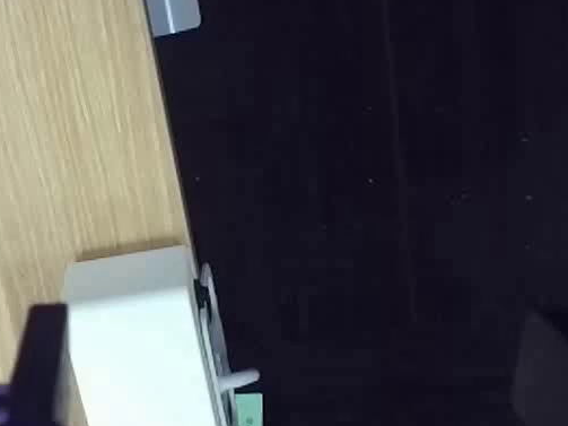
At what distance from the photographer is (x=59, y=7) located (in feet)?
1.523

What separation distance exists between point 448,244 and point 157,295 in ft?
3.079

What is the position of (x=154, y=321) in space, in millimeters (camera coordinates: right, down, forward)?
(-74, 62, 465)

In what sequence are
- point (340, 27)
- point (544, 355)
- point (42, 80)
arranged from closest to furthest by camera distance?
1. point (544, 355)
2. point (42, 80)
3. point (340, 27)

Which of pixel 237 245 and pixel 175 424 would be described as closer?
pixel 175 424

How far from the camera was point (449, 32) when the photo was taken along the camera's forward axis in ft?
4.109

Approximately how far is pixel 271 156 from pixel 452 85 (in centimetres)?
27.9

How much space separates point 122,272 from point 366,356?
95.7cm

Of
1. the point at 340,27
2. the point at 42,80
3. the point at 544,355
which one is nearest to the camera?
the point at 544,355

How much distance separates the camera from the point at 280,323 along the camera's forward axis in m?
1.355

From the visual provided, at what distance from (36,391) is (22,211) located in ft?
1.312

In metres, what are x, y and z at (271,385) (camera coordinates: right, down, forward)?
(-0.022, 0.288, 1.385)

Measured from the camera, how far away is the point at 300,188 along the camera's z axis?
1.295m

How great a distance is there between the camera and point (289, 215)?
1.304m

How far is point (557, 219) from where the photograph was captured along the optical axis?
134.6 cm

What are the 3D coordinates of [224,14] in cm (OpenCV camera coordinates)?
(-8.9, -28.9, 121.5)

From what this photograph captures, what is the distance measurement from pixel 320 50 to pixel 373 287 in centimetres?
38.2

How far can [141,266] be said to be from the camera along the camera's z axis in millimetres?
480

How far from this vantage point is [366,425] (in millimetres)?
1424

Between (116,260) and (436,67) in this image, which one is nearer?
(116,260)

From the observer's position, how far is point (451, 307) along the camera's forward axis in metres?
1.372

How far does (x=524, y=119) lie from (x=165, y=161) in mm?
908
